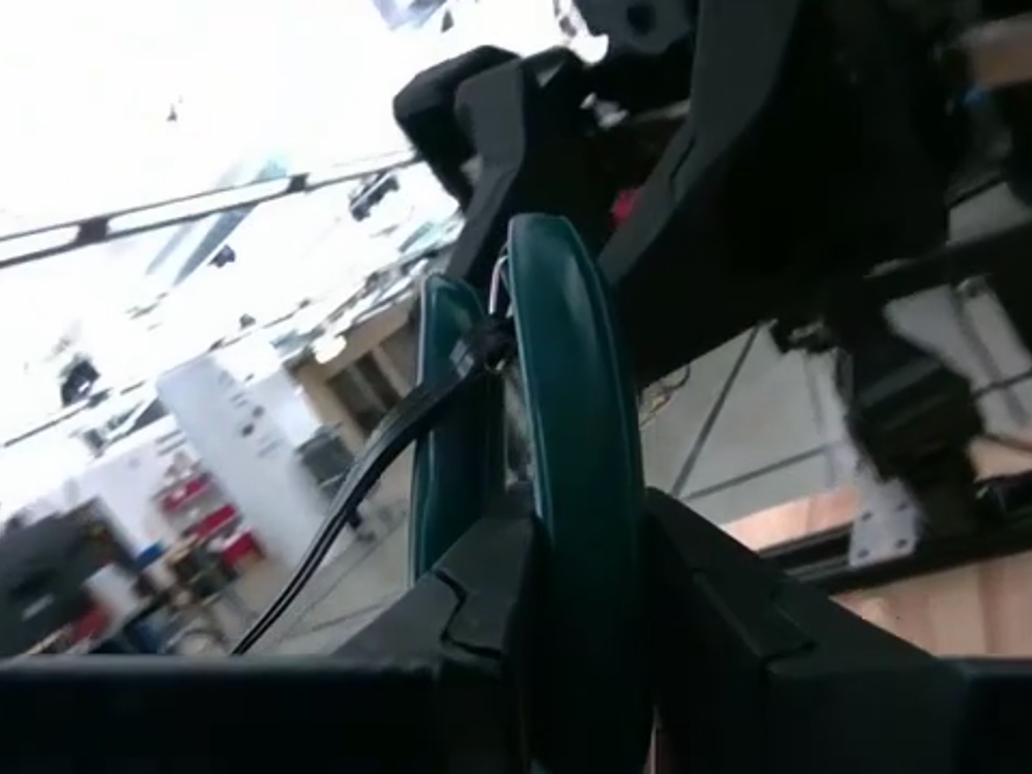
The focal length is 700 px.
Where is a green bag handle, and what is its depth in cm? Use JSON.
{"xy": [577, 385], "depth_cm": 9.2}
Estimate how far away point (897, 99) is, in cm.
11.4
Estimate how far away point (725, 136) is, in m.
0.116
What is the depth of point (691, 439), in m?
3.703
